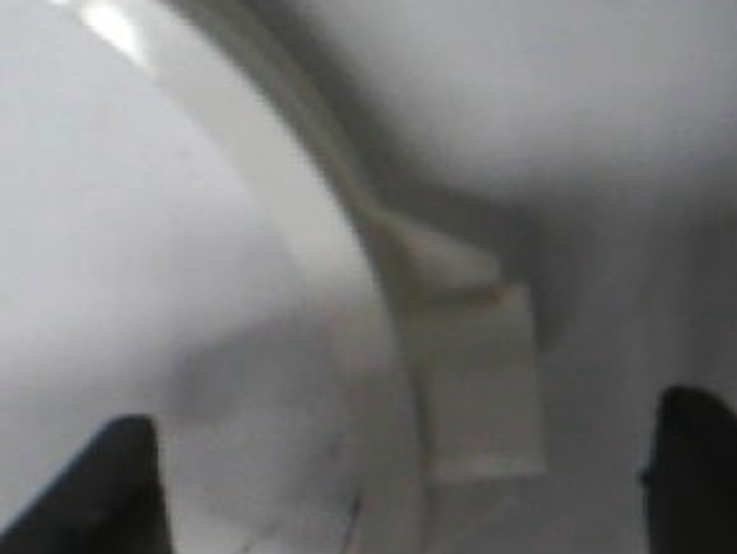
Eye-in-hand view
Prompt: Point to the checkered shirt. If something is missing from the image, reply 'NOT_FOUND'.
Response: NOT_FOUND

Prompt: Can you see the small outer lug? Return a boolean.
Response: True

